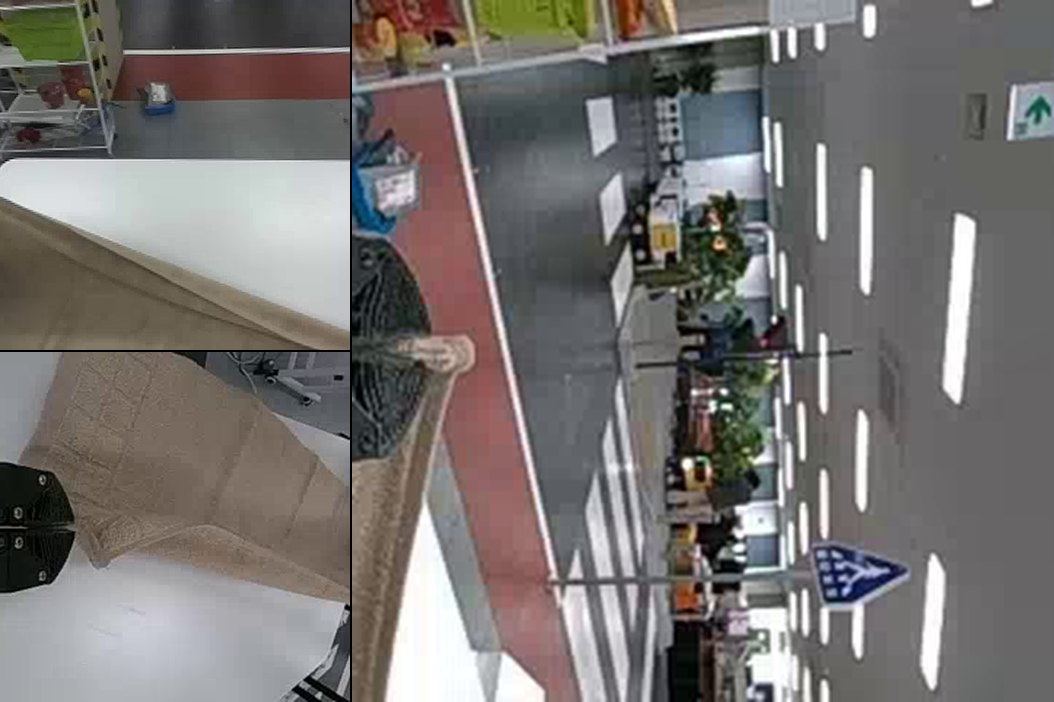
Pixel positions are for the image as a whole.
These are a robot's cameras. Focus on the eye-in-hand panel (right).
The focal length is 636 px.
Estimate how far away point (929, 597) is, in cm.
522.8
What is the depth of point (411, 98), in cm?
251.6
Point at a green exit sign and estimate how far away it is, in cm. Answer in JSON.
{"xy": [1037, 109], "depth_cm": 269.0}
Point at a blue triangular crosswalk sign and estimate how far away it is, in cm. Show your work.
Location: (859, 577)
Opposite edges: (815, 574), (909, 574)
Apparent size = 909 − 815 = 94 px
Real size ≈ 49.7 cm
Distance from the camera = focal length × real size / apparent size = 636 × 49.7 / 94 = 336.3 cm
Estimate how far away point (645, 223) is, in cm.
929.3
